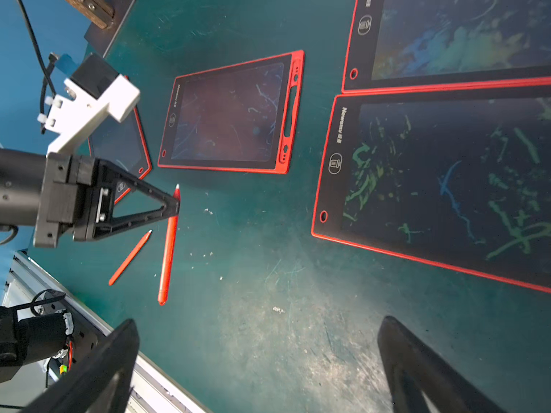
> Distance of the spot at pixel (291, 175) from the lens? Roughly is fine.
28 cm
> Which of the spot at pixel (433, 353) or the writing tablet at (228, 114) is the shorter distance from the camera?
the spot at pixel (433, 353)
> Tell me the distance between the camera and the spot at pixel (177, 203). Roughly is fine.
24 cm
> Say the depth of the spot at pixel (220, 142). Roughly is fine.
33 cm
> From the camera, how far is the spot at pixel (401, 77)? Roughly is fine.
25 cm
